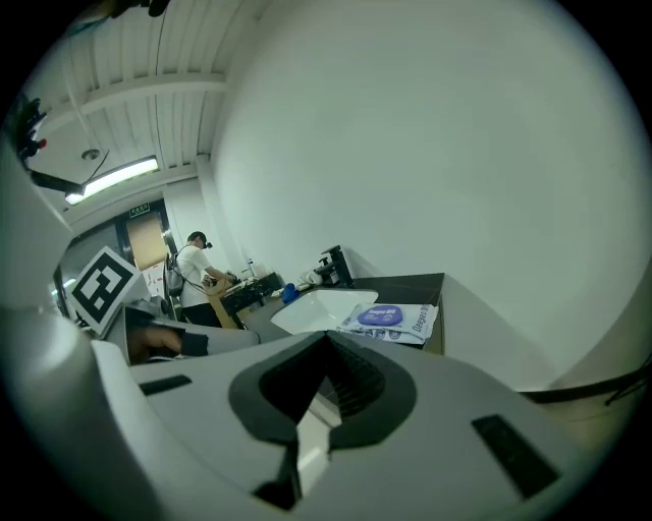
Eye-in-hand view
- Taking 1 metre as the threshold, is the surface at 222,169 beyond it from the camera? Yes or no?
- yes
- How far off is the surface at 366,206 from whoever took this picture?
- about 0.547 metres
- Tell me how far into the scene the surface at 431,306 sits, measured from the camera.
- about 0.291 metres
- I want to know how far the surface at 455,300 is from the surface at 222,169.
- about 2.342 metres
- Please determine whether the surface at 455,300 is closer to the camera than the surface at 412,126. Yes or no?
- no
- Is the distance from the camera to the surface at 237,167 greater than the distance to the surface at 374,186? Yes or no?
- yes
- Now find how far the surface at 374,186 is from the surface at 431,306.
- about 0.416 metres
